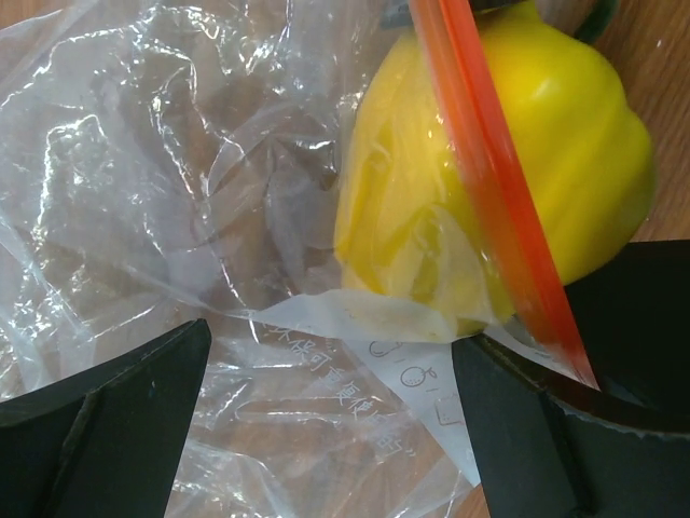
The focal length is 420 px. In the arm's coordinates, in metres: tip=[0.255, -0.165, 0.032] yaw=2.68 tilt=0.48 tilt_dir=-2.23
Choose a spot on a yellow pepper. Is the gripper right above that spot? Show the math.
Yellow pepper: at (408, 236)
Spot straight below the gripper: (325, 306)
Offset right in the image ≈ 0.017 m
Offset up in the image ≈ 0.046 m
Image right, in the arm's axes = (cos(yaw), sin(yaw)) = (cos(2.68), sin(2.68)) = (-0.895, 0.445)
Image up, in the arm's axes = (-sin(yaw), cos(yaw)) = (-0.445, -0.895)
Move = offset right × image right + offset up × image up = 0.017 × (-0.895, 0.445) + 0.046 × (-0.445, -0.895) = (-0.036, -0.034) m
Goal = tip + move = (0.255, -0.165) + (-0.036, -0.034) = (0.219, -0.199) m
Length of the move = √((-0.036)² + (-0.034)²) = 0.050 m
Lined up (within 0.02 m)? 0.050 ≥ 0.02, so no
